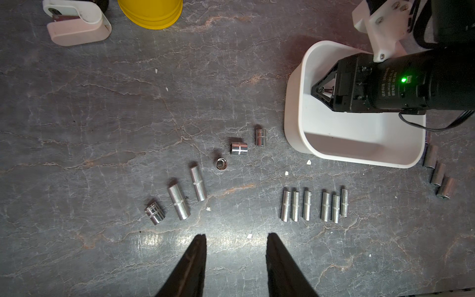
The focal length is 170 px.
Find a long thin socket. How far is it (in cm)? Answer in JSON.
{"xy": [286, 200], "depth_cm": 28.1}
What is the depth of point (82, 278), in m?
0.216
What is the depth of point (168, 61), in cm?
25.5
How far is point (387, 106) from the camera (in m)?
0.204
